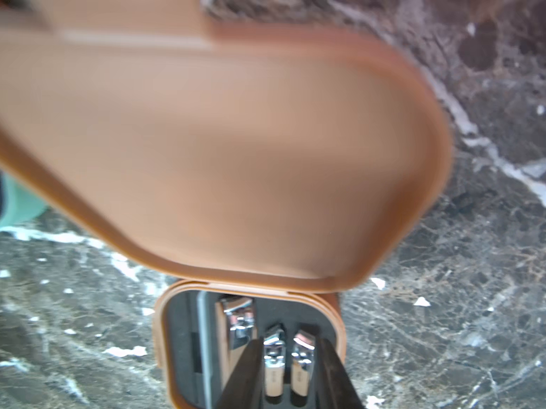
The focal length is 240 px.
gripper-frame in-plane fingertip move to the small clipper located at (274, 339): left 0.8 centimeters, then down 3.0 centimeters
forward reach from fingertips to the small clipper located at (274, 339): 2.9 centimeters
